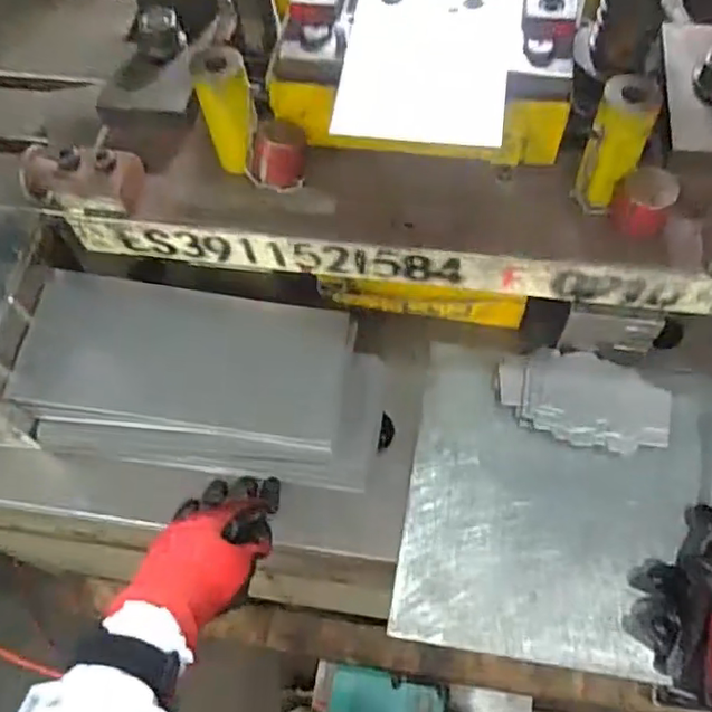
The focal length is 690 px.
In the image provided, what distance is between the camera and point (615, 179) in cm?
52.2

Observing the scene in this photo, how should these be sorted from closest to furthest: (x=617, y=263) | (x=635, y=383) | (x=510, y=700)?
(x=617, y=263) < (x=635, y=383) < (x=510, y=700)

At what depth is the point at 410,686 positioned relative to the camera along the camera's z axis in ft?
3.89

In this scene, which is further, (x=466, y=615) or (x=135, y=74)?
(x=135, y=74)

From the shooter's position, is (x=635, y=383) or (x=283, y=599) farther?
(x=283, y=599)

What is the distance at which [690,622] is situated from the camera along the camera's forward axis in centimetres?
50.6

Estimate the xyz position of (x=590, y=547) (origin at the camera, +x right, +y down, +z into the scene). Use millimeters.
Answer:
(192, 156, 554)

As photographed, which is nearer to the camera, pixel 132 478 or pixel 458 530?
pixel 458 530

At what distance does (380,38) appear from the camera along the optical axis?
0.53 meters

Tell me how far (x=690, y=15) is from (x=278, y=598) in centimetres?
97.1

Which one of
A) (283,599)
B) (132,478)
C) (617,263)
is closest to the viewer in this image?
(617,263)

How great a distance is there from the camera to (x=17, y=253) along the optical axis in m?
0.56

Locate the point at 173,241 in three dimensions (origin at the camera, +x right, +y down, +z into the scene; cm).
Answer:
(-15.4, -9.7, 58.7)

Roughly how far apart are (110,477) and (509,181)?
44.3cm

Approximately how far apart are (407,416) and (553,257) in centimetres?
18.9

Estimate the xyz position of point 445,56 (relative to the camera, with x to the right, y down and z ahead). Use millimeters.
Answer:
(68, -228, 520)

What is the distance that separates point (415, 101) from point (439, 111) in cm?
2.0

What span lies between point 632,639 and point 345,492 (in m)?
0.25

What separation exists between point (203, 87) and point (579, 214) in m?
0.31

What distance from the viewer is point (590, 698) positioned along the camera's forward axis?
1.21 meters

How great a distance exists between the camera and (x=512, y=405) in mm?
593

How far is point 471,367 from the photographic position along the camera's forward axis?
624 millimetres

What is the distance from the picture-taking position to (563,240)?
21.10 inches
